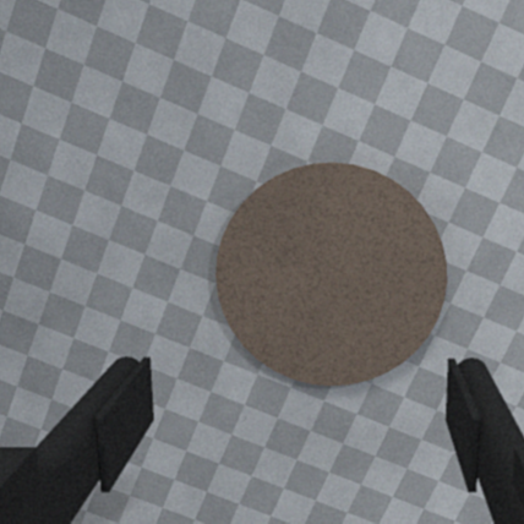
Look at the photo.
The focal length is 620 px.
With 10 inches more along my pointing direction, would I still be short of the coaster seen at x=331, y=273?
no
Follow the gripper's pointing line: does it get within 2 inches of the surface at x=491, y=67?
no
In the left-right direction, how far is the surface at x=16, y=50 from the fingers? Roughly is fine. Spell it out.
four inches left
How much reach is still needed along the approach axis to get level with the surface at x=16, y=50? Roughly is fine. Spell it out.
five inches
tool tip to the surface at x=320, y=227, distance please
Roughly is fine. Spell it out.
four inches
